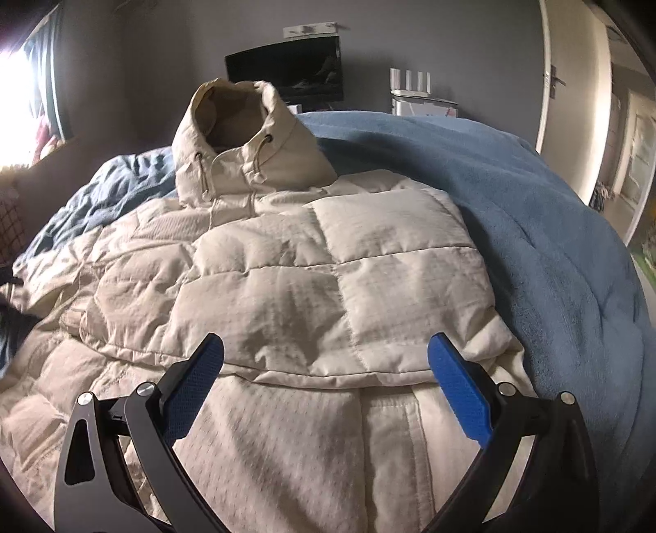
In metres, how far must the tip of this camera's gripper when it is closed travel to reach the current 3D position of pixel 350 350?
0.027

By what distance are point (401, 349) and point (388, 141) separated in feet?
1.290

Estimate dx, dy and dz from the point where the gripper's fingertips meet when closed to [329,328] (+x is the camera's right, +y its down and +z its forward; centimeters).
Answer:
(0.0, 0.3, 3.3)

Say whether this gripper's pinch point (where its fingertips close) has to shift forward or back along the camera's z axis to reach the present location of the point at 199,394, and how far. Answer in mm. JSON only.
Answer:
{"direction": "back", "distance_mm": 50}

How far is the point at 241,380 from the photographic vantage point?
13.2cm

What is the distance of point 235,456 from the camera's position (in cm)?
9.6

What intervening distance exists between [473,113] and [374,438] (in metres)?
1.836

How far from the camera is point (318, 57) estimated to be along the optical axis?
1075mm

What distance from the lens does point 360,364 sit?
0.453ft

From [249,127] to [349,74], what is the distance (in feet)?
4.326

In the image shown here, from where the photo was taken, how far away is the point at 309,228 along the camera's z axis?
0.774ft

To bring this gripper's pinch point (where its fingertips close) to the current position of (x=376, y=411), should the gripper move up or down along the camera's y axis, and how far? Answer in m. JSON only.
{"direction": "down", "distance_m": 0.044}

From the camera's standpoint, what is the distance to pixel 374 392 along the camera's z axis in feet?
0.444

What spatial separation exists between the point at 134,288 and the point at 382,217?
0.828 feet

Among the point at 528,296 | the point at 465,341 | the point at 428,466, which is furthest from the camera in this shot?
the point at 528,296

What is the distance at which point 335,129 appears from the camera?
0.499 metres

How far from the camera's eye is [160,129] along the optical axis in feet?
4.907

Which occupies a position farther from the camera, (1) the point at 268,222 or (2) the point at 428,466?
(1) the point at 268,222

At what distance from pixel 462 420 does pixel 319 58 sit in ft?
5.302

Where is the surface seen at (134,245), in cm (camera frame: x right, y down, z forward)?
(-27.3, -3.3, 28.1)

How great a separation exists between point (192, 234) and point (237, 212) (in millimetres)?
69

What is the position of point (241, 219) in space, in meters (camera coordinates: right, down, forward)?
(-0.113, -0.064, 0.314)

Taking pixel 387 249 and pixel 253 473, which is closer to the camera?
pixel 253 473

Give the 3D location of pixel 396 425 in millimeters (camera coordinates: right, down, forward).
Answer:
(38, 86, 115)

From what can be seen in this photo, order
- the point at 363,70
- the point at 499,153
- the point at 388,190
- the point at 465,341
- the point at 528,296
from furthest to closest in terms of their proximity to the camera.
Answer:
the point at 363,70 > the point at 499,153 > the point at 388,190 > the point at 528,296 > the point at 465,341

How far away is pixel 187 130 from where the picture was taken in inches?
12.49

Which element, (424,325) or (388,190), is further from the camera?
(388,190)
